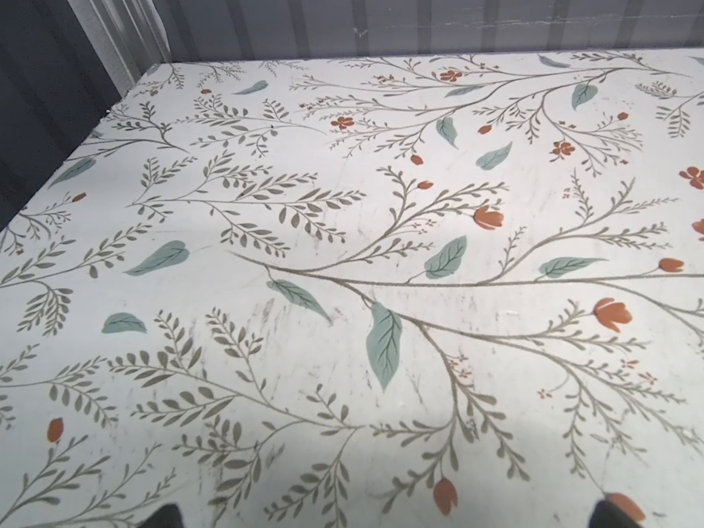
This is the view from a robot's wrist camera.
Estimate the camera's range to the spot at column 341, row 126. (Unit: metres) 0.288 metres
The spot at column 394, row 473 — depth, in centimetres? 14.0 centimetres
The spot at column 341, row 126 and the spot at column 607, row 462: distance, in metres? 0.238 metres
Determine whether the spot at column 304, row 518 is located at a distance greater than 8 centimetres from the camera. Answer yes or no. Yes
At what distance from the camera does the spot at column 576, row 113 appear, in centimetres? 26.3 centimetres
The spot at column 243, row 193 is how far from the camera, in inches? 10.0 inches
